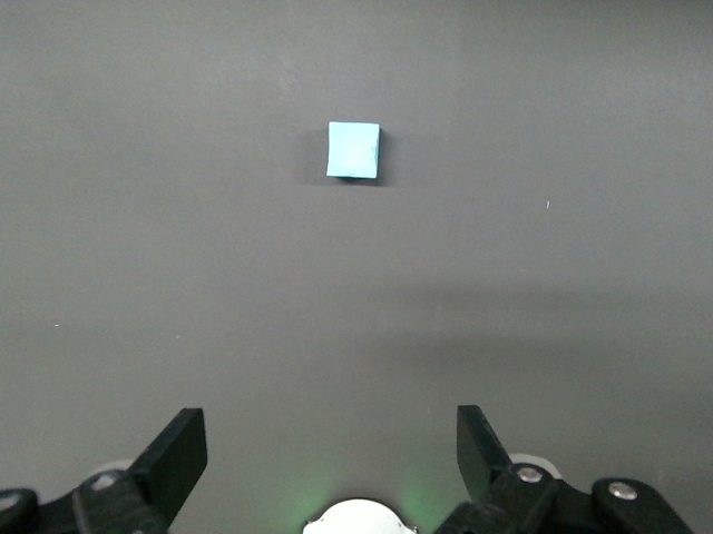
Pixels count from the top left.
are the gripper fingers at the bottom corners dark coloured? Yes, they're black
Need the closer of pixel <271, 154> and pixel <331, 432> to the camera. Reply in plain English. Pixel <271, 154> is in front.
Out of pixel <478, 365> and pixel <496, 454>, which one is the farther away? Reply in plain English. I'd go with pixel <478, 365>.
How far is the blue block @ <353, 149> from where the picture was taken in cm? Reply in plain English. Roughly 50.0cm.
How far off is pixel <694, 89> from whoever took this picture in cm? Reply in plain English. 51.3cm, roughly.
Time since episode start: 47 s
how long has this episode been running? The episode has been running for 47 seconds.
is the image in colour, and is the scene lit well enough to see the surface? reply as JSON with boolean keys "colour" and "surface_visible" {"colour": true, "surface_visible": true}
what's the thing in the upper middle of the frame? A light blue block
